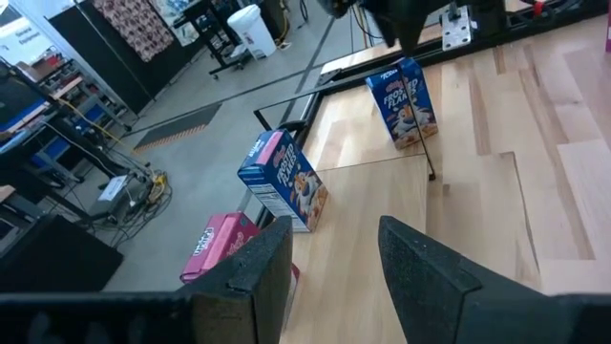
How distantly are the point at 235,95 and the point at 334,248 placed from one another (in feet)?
12.227

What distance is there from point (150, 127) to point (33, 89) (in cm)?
189.6

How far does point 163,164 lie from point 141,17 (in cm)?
344.3

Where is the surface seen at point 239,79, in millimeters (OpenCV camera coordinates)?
(-928, -1278, 4147)

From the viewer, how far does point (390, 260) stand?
9.3 cm

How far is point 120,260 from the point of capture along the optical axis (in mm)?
2355

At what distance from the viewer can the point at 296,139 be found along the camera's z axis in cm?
65.3

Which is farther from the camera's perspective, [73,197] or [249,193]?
[73,197]

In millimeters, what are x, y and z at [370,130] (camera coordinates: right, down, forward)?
(116, -83, 575)

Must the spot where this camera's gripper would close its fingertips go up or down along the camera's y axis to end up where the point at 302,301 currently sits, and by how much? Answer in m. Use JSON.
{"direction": "down", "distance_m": 0.122}

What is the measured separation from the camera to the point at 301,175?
0.393 meters

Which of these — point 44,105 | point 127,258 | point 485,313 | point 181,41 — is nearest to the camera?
point 485,313

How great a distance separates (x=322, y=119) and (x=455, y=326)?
640mm

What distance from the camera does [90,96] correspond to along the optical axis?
15.731 feet

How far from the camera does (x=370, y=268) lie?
1.087ft

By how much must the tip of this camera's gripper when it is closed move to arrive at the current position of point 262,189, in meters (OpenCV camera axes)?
(-0.064, -0.002, 0.253)

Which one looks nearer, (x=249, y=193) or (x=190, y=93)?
(x=249, y=193)

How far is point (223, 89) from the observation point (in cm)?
418.6

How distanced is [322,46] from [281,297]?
12.662 ft

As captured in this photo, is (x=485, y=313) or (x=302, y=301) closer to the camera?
(x=485, y=313)

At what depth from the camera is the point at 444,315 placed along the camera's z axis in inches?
2.53

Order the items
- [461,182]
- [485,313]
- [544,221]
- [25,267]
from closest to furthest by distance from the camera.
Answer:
[485,313] < [544,221] < [461,182] < [25,267]

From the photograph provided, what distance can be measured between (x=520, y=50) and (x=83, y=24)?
5797 mm

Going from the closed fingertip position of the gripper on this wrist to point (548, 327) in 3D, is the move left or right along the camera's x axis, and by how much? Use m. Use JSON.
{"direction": "right", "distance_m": 0.021}

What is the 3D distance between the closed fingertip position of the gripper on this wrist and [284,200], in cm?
25.8

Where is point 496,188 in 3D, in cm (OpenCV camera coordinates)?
(23.0, 1.7, 37.5)

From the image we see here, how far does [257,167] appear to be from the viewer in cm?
34.0
